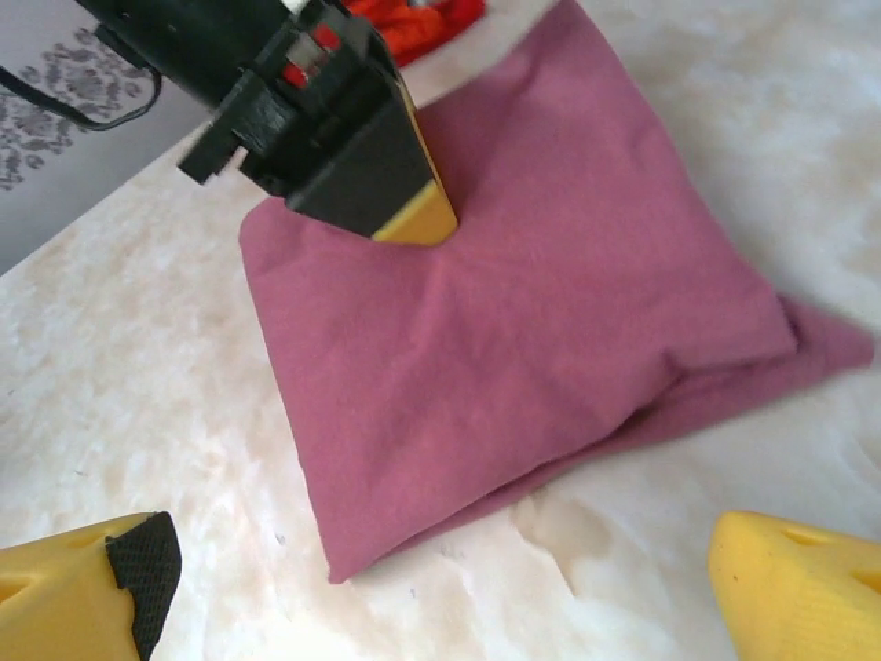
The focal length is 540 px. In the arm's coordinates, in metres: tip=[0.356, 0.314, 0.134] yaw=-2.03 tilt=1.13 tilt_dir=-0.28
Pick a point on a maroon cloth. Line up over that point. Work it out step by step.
Maroon cloth: at (592, 320)
Going straight down, the gripper lands at: (573, 638)
Error right in the image ≈ 0.030 m
Error up in the image ≈ 0.107 m
Image right, in the arm's axes = (cos(yaw), sin(yaw)) = (cos(-2.03), sin(-2.03)) = (-0.443, -0.896)
Image up, in the arm's axes = (-sin(yaw), cos(yaw)) = (0.896, -0.443)
Move = error right * image right + error up * image up = 0.030 * (-0.443, -0.896) + 0.107 * (0.896, -0.443) = (0.083, -0.074) m
Target = tip + move = (0.356, 0.314) + (0.083, -0.074) = (0.439, 0.240) m
Length of the move = sqrt(0.083^2 + (-0.074)^2) = 0.111 m
Lined up before moving (within 0.02 m)? 0.111 >= 0.02, so no
